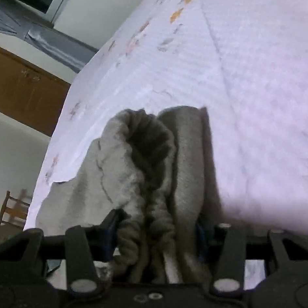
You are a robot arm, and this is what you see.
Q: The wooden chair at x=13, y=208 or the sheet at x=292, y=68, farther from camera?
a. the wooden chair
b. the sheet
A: a. the wooden chair
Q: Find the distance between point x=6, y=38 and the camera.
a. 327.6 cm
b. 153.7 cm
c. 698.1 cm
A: b. 153.7 cm
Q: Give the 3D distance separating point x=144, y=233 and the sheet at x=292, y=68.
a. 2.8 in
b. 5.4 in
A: b. 5.4 in
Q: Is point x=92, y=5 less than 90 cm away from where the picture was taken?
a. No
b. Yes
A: a. No
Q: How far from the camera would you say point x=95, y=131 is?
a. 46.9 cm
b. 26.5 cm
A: a. 46.9 cm
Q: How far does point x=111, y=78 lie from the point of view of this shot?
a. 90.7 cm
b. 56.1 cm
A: b. 56.1 cm
